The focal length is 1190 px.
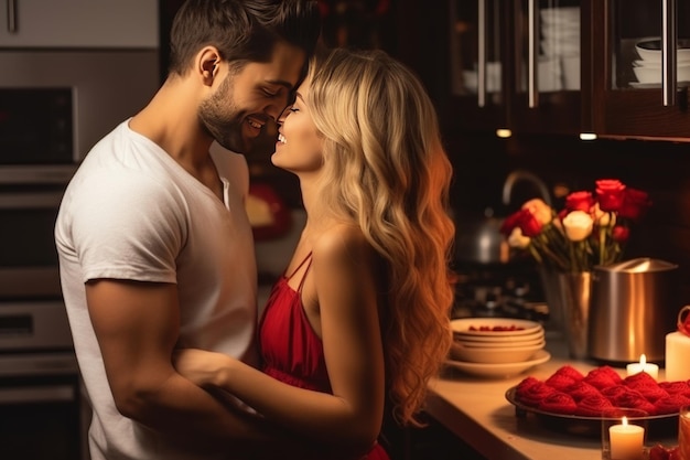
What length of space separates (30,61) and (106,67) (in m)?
0.20

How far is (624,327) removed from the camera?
2615mm

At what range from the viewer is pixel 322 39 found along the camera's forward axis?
3.63 m

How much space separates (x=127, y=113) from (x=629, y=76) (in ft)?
4.70

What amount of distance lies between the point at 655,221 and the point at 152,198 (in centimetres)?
146

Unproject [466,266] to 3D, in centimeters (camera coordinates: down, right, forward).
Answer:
(11, 38, 366)

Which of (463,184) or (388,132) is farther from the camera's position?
(463,184)

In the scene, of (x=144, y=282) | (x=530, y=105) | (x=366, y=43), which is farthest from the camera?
(x=366, y=43)

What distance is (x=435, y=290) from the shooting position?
213 cm

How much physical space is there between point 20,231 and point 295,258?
134 cm

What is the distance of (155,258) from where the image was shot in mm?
1788

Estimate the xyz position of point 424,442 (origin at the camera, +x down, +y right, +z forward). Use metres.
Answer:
(0.51, 0.19, 2.84)

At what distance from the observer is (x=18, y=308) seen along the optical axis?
3164mm

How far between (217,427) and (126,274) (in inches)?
12.1

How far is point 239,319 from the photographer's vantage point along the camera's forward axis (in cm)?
200

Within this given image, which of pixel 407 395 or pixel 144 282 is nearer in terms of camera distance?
pixel 144 282

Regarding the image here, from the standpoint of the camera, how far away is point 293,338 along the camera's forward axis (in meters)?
2.01

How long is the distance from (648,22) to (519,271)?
1552 mm

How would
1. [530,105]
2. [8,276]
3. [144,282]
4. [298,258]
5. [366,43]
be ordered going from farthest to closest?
[366,43] > [8,276] > [530,105] > [298,258] > [144,282]

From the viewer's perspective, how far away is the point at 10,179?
3115 mm

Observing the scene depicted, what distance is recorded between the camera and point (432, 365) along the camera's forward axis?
2195mm

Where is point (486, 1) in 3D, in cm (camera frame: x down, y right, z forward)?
(-55, 34, 286)

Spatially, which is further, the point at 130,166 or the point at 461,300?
the point at 461,300
